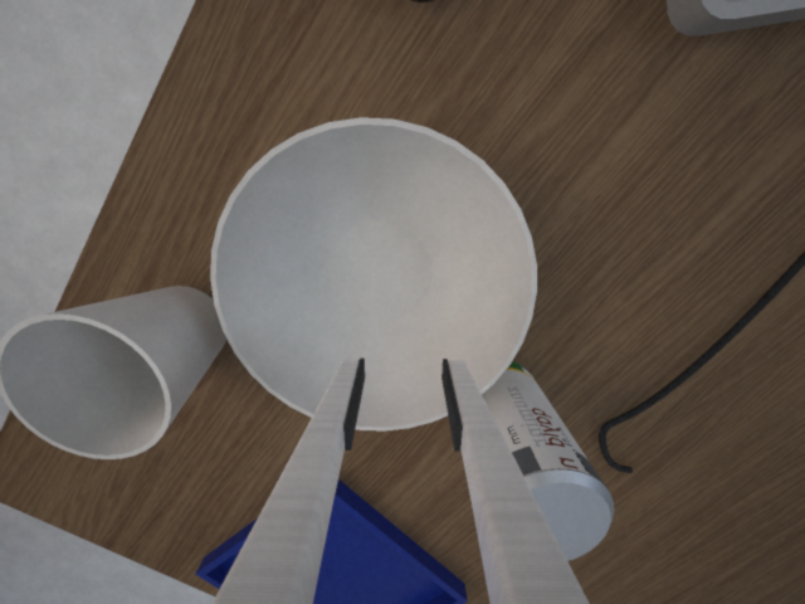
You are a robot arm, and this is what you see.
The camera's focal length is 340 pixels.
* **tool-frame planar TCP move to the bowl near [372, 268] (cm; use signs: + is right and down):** (-2.3, -1.1)
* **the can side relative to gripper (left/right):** right
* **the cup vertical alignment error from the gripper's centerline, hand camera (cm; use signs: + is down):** 5.1
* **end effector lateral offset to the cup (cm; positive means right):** -20.3
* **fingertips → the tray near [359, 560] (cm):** 32.5
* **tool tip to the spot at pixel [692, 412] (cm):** 30.6
